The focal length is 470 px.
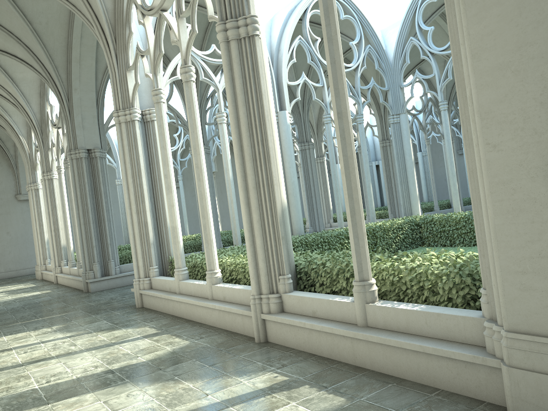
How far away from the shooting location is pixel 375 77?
2032cm

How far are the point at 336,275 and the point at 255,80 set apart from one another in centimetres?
263

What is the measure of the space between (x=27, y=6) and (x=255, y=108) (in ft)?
30.0

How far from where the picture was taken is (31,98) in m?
16.7

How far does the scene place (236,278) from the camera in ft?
26.1

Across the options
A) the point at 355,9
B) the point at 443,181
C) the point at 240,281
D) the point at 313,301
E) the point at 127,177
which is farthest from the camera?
the point at 443,181

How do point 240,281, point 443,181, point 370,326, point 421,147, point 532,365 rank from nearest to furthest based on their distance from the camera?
point 532,365 < point 370,326 < point 240,281 < point 421,147 < point 443,181

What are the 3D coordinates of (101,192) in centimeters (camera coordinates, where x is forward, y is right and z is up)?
(1372, -499, 38)

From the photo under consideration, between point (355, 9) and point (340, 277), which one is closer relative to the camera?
point (340, 277)

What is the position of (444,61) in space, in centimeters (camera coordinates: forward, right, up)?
(2187, 788, 662)

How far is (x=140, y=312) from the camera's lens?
29.9 ft

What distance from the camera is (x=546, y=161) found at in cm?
295

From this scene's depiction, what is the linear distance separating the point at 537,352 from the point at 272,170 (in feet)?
11.8

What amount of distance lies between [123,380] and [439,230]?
380 inches

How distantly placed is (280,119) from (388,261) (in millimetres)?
7339

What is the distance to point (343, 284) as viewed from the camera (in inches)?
215

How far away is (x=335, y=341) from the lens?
16.0ft

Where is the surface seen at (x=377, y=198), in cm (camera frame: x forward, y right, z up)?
(3242, 707, 49)

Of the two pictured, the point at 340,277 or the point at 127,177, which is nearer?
the point at 340,277

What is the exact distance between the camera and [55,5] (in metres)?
12.1

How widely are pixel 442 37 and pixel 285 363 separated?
15595 millimetres

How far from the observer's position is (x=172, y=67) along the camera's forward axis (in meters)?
10.5
